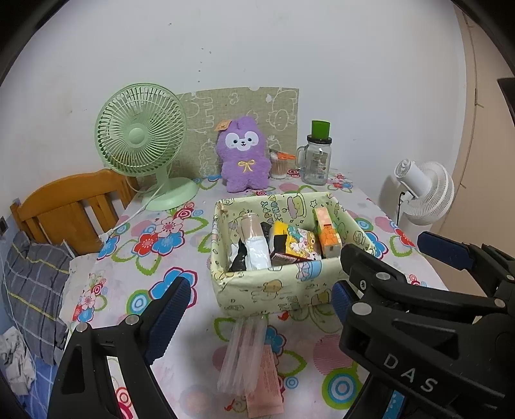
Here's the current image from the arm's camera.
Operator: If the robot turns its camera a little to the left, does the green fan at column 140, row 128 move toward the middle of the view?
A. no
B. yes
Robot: B
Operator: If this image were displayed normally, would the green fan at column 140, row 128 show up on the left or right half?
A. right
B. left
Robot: B
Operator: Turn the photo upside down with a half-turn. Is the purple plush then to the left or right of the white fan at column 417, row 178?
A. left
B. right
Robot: B
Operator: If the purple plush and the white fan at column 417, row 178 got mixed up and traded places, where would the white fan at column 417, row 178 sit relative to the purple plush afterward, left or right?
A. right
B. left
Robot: B
